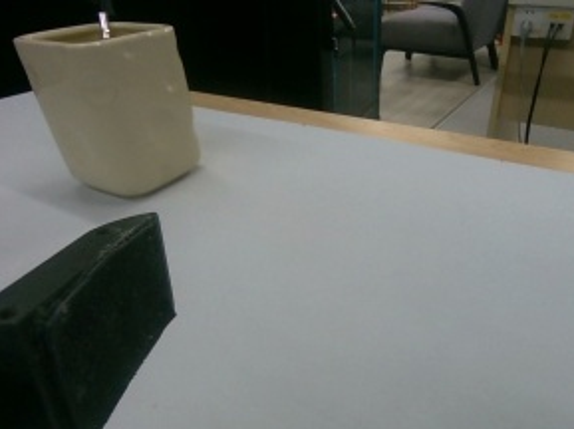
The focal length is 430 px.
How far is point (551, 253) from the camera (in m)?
0.251
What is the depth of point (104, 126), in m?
0.283
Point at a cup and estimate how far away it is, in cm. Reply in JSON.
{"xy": [112, 108], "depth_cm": 27.9}
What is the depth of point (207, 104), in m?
0.564
